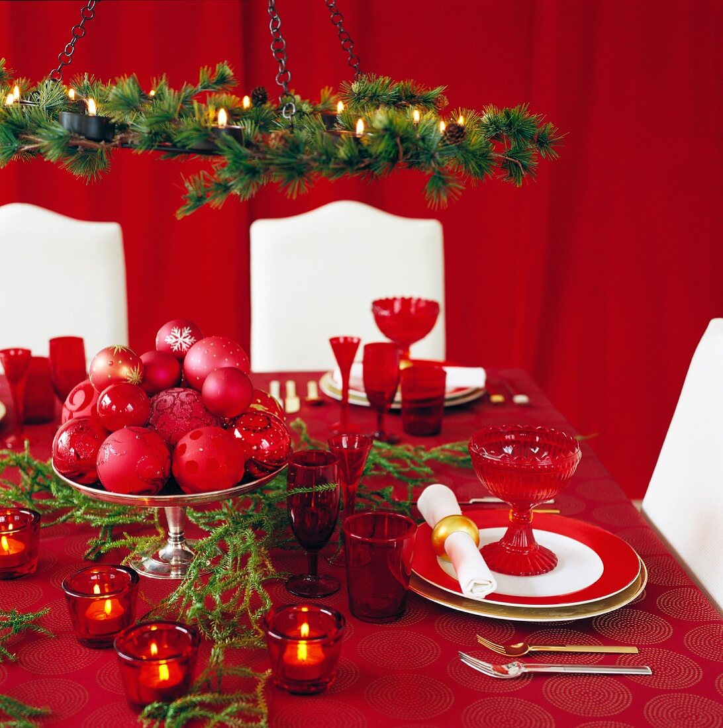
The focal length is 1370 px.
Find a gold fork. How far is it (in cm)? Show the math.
Location: (550, 648)
Edge pixels: (477, 640), (636, 649)
Span in pixels = sqrt((636 - 477)^2 + (649 - 640)^2) = 159 px
Actual span ≈ 17.8 cm
Distance from the camera = focal length * actual span / span in pixels = 1370 * 17.8 / 159 = 153.4 cm
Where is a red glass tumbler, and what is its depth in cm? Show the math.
Location: (378, 564)
Edge pixels: (377, 621), (379, 510)
Span in pixels = sqrt((379 - 377)^2 + (621 - 510)^2) = 111 px
Actual span ≈ 12.9 cm
Distance from the camera = focal length * actual span / span in pixels = 1370 * 12.9 / 111 = 159.2 cm
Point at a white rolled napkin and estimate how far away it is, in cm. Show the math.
Location: (457, 543)
Edge pixels: (428, 486), (484, 596)
Span in pixels = sqrt((484 - 428)^2 + (596 - 486)^2) = 123 px
Actual span ≈ 14.9 cm
Distance from the camera = focal length * actual span / span in pixels = 1370 * 14.9 / 123 = 166.0 cm
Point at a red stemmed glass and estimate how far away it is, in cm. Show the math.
Location: (312, 515)
Edge pixels: (312, 450), (312, 597)
Span in pixels = 597 - 450 = 147 px
Actual span ≈ 18.0 cm
Distance from the camera = focal length * actual span / span in pixels = 1370 * 18.0 / 147 = 167.8 cm
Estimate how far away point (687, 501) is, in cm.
205.4
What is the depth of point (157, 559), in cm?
175.6
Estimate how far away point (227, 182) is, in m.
1.568
